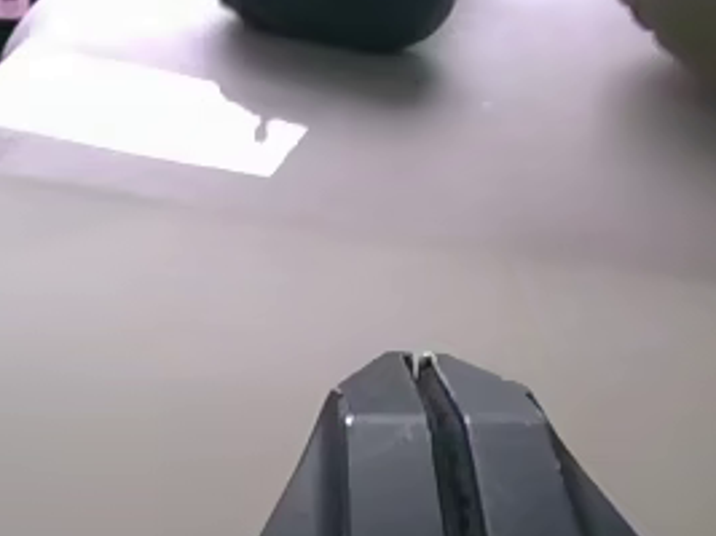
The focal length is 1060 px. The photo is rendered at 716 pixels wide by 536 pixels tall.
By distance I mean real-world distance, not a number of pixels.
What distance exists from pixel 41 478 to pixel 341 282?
3.53 inches

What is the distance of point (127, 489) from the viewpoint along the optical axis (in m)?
0.19

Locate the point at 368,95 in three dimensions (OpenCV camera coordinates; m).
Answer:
(0.003, -0.057, 0.354)

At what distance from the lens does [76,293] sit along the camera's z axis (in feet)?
0.80

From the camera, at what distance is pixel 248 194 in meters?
0.29

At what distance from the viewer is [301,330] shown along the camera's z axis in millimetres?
237

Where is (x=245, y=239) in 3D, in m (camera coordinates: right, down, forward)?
(-0.029, -0.007, 0.268)

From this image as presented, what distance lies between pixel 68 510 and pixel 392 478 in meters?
0.13

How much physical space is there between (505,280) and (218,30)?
18.1 centimetres

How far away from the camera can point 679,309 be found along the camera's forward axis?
10.01 inches

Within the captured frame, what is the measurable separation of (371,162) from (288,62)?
0.08 meters

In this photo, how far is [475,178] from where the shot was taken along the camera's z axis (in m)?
0.31

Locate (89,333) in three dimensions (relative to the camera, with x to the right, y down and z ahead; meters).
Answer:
(-0.060, 0.015, 0.231)

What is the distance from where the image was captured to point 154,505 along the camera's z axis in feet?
0.62

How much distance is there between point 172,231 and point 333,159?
0.203 feet

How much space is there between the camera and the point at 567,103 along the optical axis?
36.0 cm

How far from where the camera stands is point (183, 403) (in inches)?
8.36

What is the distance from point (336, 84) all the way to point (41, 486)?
0.20m
